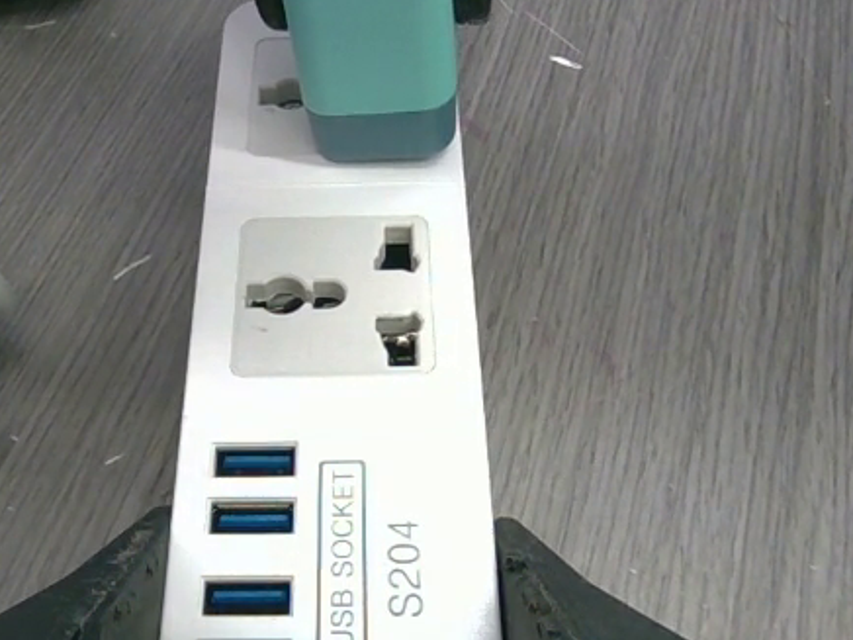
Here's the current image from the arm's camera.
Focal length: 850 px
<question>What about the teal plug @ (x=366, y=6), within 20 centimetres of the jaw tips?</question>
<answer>Yes</answer>
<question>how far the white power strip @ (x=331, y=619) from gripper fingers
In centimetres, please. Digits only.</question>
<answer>3.1</answer>
